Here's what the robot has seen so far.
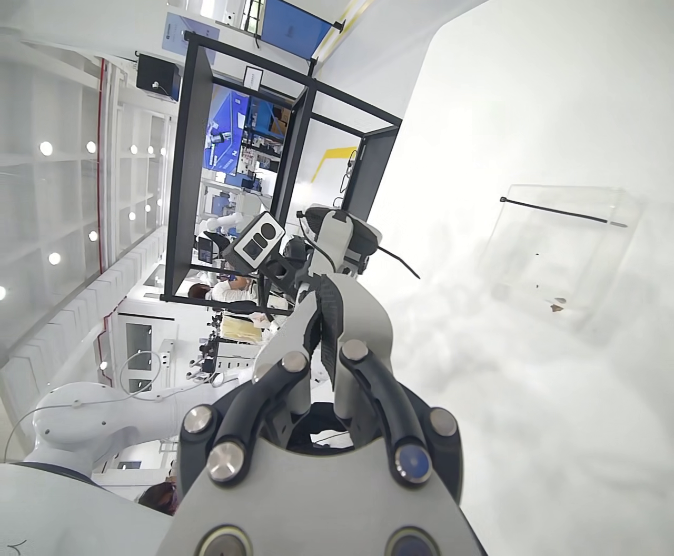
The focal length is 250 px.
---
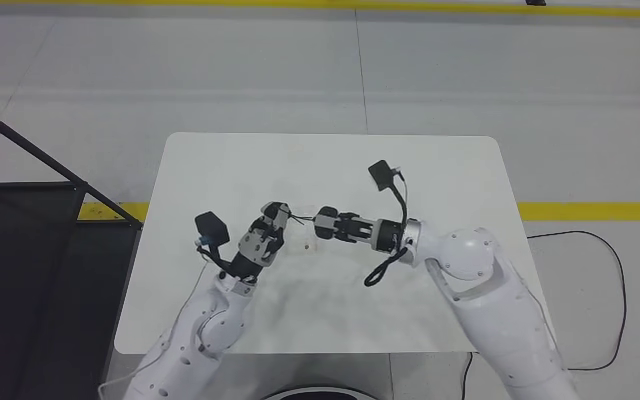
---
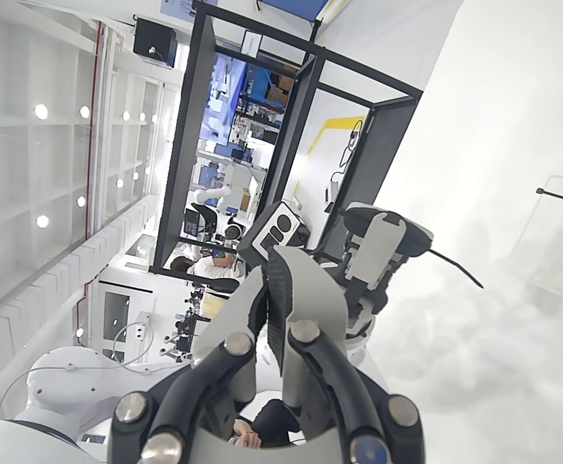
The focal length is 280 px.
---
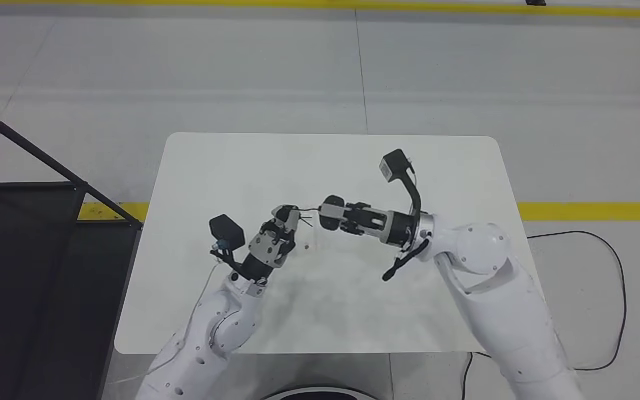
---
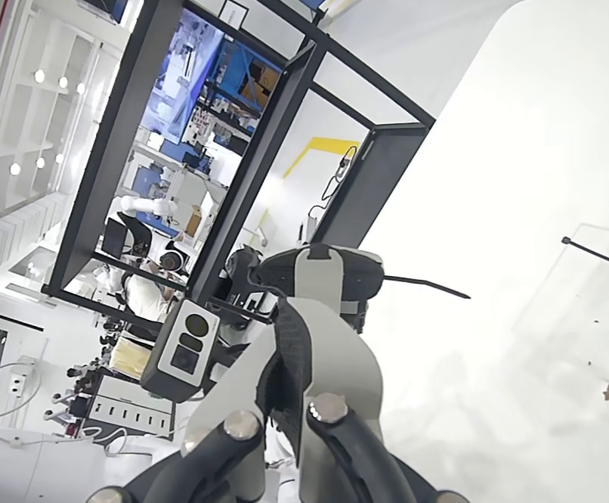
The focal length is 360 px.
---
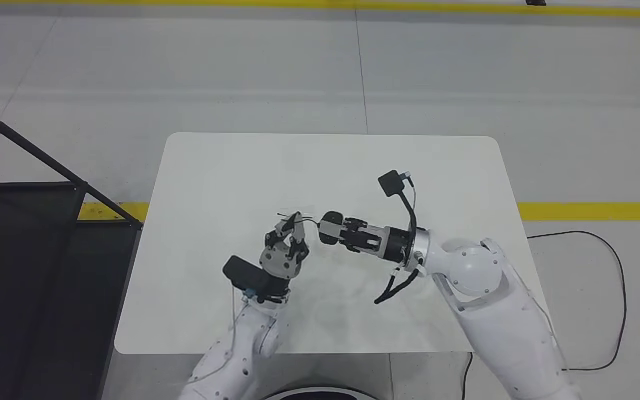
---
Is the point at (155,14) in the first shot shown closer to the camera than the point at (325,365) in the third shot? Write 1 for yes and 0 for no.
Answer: 0
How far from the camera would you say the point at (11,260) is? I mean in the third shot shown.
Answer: around 2908 mm
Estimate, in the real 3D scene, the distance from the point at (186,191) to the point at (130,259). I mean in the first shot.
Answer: around 4285 mm
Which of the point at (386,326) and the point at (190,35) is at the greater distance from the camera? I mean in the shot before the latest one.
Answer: the point at (190,35)
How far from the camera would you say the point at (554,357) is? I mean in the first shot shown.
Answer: around 214 mm
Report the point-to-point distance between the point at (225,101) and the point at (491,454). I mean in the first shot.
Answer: around 2934 mm
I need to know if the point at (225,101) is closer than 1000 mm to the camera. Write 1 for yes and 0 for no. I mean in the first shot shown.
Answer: 0
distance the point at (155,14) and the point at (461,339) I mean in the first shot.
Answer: around 3281 mm
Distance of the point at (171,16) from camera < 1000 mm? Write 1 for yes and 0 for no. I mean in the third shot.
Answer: 0
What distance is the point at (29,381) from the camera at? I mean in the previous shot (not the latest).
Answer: around 3589 mm
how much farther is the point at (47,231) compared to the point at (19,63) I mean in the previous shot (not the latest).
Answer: around 1016 mm
